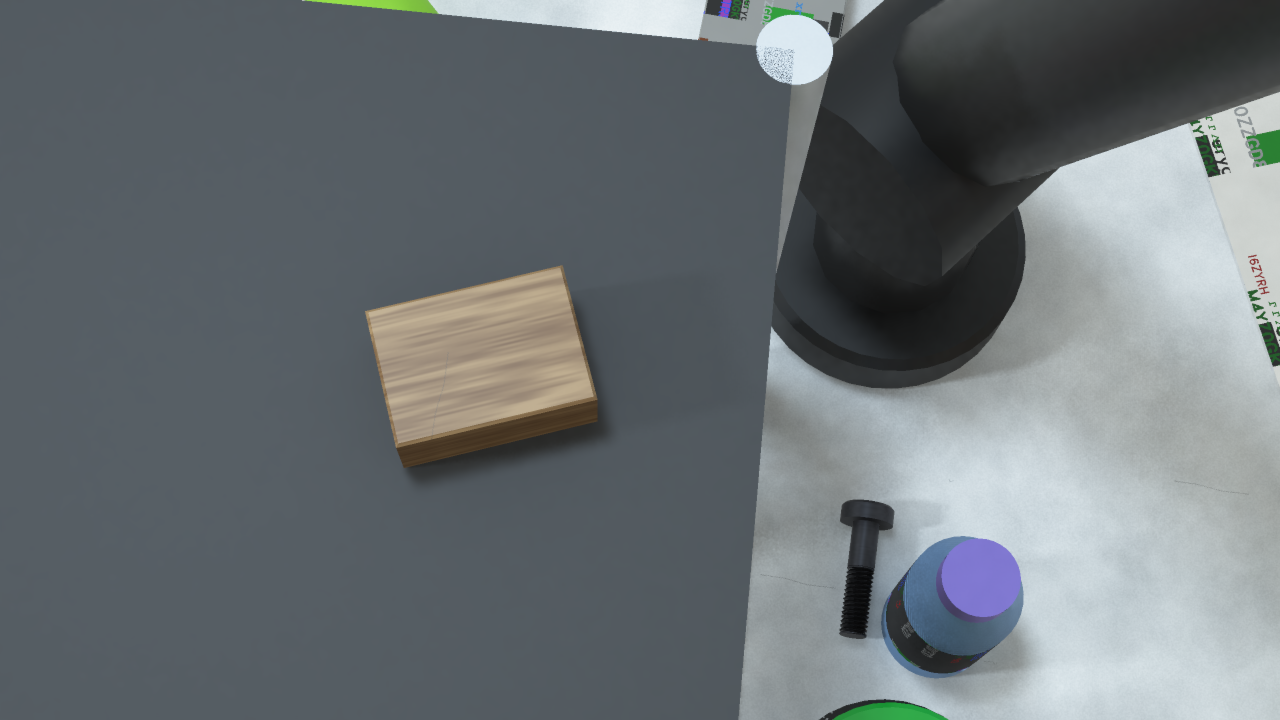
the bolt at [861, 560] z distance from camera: 83.1 cm
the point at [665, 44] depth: 55.5 cm
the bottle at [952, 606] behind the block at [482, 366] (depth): 23.6 cm
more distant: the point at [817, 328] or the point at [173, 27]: the point at [817, 328]
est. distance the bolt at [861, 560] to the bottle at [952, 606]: 9.6 cm
